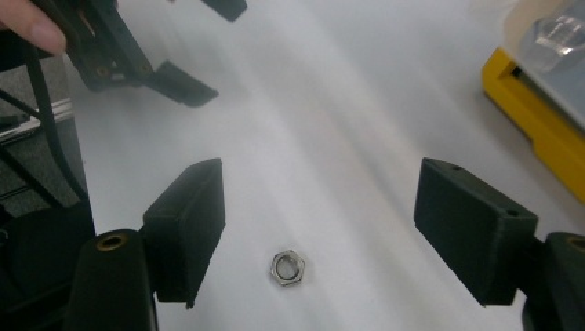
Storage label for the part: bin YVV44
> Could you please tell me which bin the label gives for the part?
The label gives bin YVV44.
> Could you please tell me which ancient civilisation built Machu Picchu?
The Inca
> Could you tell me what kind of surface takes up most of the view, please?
A smooth, pale tabletop
> Distance from the hex nut located at (289, 268) to pixel (400, 170)? (Unit: millimetres) No need to be exact.
115 millimeters
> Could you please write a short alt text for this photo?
A metal hex nut lies on a pale tabletop between the dark jaws of a gripper.
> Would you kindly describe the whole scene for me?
A small metal nut rests on a pale, smooth surface, with dark gripper jaws on either side of it. Part of another dark device and a fingertip can be seen at the upper left, along with some black cables. At the upper right there is a yellow object with a clear, shiny part.
